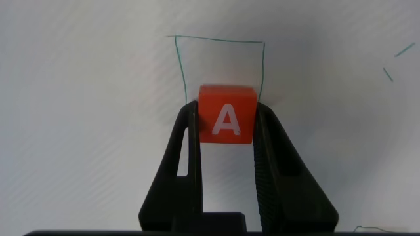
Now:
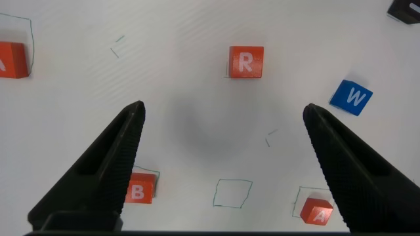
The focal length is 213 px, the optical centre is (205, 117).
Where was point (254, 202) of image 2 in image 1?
out of view
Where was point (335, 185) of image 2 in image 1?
on the gripper
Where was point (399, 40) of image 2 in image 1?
out of view
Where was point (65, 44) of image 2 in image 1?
[311, 73]
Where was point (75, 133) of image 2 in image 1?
hidden
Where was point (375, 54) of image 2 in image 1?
out of view
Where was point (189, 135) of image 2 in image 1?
out of view
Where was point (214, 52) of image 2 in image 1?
out of view
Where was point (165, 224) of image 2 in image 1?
out of view
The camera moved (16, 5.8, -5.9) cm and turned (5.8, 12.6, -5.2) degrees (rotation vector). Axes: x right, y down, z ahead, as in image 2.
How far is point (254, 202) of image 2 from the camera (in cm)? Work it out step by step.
Same point in image 1: out of view, so can't triangulate
Depth by eye ≈ 26.8 cm
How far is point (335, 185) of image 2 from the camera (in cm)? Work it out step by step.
Same point in image 1: it moves with the camera, so can't triangulate
Depth by eye ≈ 9.2 cm
